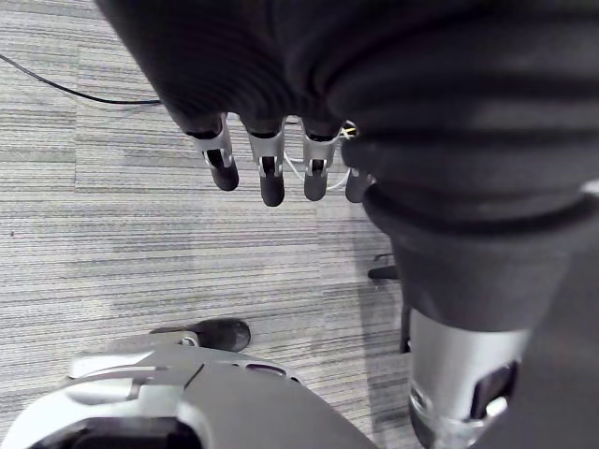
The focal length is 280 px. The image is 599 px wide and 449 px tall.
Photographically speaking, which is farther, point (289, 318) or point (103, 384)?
point (289, 318)

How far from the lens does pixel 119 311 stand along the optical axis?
57.7cm

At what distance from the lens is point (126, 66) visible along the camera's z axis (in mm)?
635

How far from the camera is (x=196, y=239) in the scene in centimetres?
62.9

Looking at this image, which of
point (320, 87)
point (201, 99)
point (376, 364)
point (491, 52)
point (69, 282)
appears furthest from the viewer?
point (376, 364)

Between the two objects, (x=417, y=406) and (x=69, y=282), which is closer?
(x=417, y=406)

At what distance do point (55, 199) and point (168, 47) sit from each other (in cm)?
69.4

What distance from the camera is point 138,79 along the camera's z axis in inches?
25.19

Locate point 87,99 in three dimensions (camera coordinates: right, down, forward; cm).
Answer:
(-47.4, -29.4, 60.6)

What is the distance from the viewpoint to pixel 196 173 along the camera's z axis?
647 mm

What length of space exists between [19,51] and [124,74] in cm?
20.5

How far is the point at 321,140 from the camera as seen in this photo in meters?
0.144

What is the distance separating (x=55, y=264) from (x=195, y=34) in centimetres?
69.5

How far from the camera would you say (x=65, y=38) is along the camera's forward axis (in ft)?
1.986

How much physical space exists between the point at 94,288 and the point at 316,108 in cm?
67.3

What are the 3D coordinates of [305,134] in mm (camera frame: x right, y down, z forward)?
(-1, -52, 144)

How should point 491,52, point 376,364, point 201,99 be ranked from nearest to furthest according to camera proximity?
point 491,52, point 201,99, point 376,364

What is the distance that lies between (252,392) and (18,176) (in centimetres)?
74.8

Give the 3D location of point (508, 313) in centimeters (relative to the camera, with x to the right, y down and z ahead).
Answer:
(4.3, 1.7, 6.1)

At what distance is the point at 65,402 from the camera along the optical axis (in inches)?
4.33

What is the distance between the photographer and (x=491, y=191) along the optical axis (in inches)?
1.94

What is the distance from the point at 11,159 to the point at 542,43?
82.0 cm

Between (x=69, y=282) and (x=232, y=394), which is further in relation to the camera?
(x=69, y=282)
